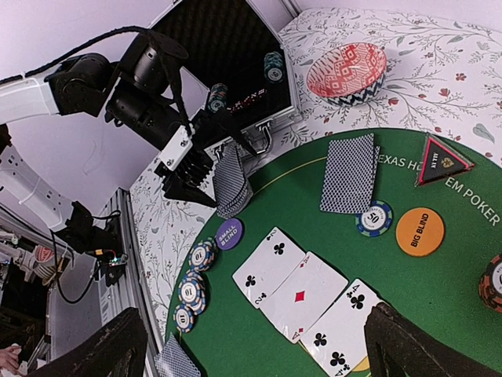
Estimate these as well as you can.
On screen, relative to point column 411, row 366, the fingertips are higher.
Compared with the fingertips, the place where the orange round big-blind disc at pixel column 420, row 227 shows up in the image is higher.
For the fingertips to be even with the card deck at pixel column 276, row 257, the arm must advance 17.6 centimetres.
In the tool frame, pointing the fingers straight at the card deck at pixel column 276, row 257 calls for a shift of 2.7 centimetres to the right and 11.4 centimetres down.
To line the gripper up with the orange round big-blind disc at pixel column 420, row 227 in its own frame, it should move 15.9 centimetres to the right and 4.1 centimetres down.
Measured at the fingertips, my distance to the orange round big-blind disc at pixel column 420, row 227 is 20.3 centimetres.
